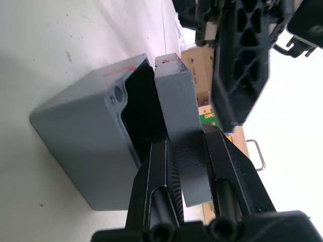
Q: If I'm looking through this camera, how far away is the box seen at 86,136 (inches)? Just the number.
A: 3.7
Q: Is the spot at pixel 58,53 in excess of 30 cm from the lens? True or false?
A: false
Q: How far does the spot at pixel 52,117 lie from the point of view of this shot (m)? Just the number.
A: 0.093
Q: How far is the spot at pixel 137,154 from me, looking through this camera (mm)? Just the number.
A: 103
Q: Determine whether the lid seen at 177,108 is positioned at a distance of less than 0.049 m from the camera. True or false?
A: false
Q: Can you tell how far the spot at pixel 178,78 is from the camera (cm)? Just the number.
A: 8.1
